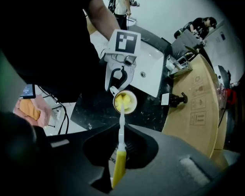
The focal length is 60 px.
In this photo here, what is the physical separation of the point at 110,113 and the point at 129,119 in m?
0.095

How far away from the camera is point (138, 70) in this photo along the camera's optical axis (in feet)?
1.109

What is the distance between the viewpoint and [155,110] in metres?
0.300

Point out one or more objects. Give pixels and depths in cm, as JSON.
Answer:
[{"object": "cup", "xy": [125, 101], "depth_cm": 19.1}]

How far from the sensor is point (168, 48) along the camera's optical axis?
1.340 feet

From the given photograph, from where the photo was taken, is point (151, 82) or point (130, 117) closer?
point (130, 117)

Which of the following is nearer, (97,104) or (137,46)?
(137,46)

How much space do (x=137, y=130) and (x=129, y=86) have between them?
239mm

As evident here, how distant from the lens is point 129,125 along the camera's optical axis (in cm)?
10.0

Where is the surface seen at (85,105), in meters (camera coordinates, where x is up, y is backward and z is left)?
(-0.035, -0.252, 0.175)

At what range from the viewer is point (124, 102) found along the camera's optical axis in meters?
0.191

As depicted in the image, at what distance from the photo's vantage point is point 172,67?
32.5 cm

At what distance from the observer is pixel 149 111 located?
29.4 centimetres

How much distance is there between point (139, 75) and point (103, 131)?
1.124 ft

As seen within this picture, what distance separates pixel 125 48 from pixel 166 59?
48.0cm

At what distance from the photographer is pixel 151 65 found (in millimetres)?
356

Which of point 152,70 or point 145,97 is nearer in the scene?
point 145,97

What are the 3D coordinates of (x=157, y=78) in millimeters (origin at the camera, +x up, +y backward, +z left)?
(131, -343, -235)
